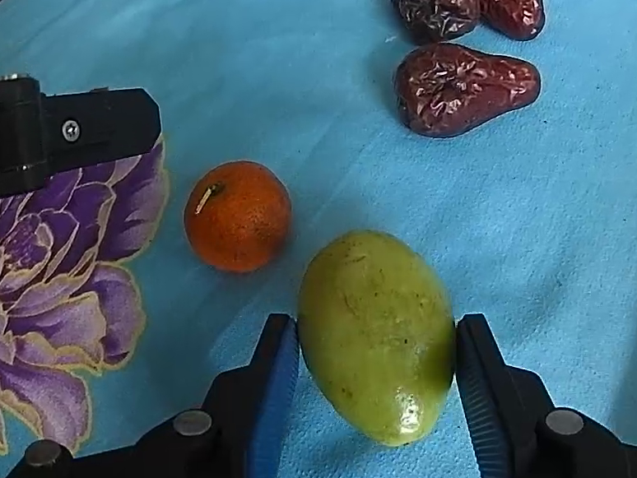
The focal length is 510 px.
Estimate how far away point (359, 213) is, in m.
0.17
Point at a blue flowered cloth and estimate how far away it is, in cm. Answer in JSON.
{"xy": [65, 314], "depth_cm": 15.9}
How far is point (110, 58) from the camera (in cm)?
24.4
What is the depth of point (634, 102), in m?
0.18
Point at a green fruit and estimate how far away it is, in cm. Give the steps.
Position in the image: (375, 310)
Edges: (300, 338), (453, 338)
Apparent span = 453 - 300 = 153 px
Real span: about 3.5 cm
Distance = focal length * real span / apparent span = 510 * 3.5 / 153 = 11.7 cm
